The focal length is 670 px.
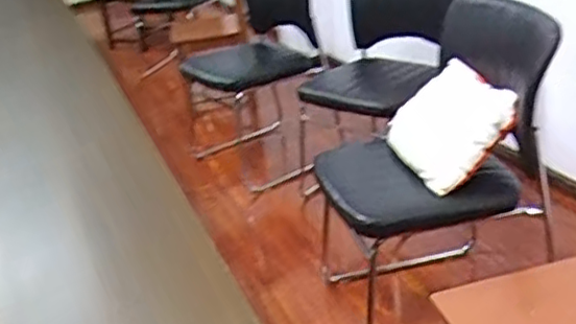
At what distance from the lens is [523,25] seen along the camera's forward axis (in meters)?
1.50

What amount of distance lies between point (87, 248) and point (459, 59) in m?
0.99

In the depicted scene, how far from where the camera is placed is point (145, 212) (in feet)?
4.25

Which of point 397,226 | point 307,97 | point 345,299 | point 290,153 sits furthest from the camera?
point 290,153

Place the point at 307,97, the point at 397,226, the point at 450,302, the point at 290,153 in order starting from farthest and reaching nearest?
the point at 290,153, the point at 307,97, the point at 397,226, the point at 450,302

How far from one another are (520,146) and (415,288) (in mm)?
653

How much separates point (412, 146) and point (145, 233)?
68.5cm

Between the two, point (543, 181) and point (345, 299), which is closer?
point (543, 181)

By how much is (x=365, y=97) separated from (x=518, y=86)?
0.93 m

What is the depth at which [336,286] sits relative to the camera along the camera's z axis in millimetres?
2035

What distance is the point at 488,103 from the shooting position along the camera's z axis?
5.028 ft

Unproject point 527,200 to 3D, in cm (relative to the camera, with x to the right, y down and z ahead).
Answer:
(53.6, 8.5, 152.0)

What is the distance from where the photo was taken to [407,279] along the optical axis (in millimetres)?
2030

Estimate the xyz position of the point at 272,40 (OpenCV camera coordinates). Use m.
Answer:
(-0.064, -0.515, 2.851)

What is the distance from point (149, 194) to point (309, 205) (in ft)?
4.09

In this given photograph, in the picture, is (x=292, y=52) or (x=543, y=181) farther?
(x=292, y=52)

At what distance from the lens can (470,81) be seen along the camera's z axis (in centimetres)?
163.3

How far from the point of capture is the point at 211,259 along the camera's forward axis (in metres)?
1.47

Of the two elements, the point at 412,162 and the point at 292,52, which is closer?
the point at 412,162

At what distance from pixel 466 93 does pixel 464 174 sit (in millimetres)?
205

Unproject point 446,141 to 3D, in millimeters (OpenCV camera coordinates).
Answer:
(370, -48, 1585)

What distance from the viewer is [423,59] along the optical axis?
8.109 ft

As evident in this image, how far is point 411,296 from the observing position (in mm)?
2001
